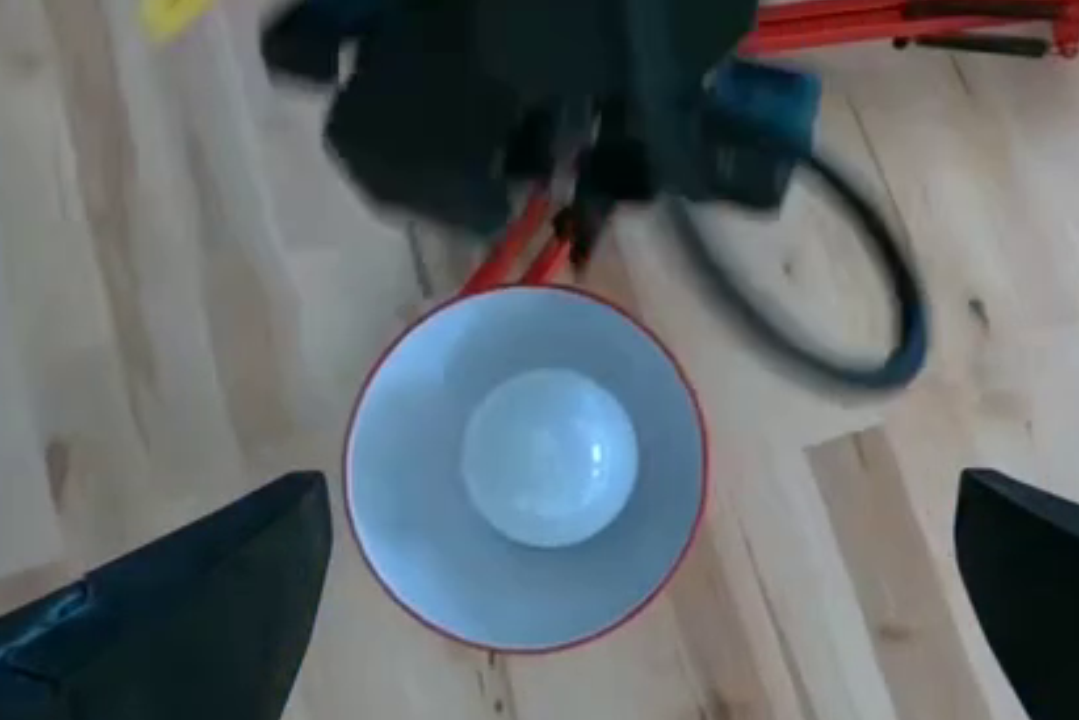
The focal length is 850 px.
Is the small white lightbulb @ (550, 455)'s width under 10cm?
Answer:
yes
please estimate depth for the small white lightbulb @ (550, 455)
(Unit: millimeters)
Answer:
Roughly 287mm.
